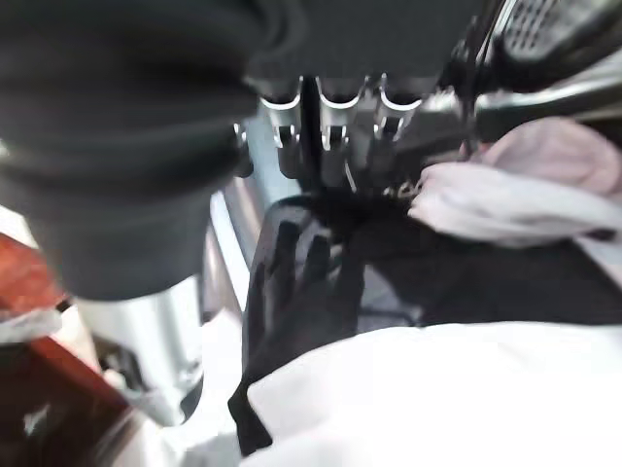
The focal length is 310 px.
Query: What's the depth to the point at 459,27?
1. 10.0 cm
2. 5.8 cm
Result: 2
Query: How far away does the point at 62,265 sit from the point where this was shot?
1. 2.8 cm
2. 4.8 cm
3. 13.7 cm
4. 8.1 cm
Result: 4
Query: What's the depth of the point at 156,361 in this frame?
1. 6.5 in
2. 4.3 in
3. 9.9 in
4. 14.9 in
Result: 2
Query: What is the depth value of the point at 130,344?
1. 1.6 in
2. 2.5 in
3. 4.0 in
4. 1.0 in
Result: 3
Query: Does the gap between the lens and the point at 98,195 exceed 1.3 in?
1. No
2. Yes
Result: 2
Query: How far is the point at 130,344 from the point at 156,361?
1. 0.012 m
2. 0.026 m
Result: 1
